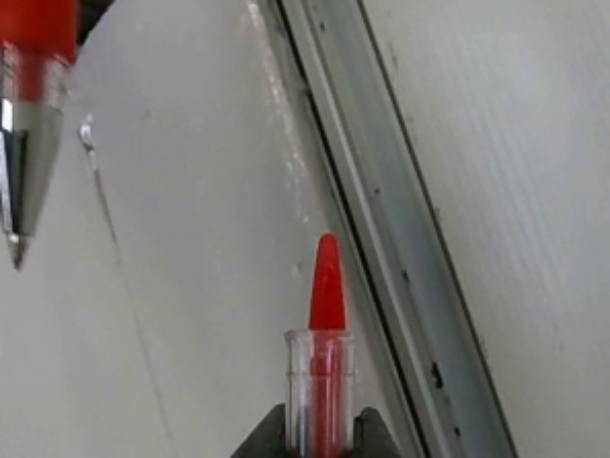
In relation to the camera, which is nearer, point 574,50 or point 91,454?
point 574,50

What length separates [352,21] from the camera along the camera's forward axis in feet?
1.28

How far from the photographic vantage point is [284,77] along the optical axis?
41.0cm

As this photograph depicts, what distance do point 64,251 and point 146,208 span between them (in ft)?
0.27

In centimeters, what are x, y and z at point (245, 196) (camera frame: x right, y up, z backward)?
(-2.9, 1.6, -41.4)

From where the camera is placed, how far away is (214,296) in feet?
1.40

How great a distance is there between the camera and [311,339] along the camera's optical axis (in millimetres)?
118

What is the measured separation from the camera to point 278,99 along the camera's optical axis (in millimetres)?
406

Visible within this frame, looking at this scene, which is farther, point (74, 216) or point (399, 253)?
point (74, 216)

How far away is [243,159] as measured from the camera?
416 millimetres

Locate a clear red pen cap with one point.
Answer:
(321, 399)

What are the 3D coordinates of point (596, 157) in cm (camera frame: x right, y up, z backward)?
(11.3, 2.8, -31.1)

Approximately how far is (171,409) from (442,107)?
8.80 inches

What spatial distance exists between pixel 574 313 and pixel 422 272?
7.8cm

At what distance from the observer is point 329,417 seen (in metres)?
0.12

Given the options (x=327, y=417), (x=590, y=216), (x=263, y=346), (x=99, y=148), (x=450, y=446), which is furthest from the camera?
(x=99, y=148)

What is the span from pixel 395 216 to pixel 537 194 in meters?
0.07

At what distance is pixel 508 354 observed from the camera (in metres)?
0.33
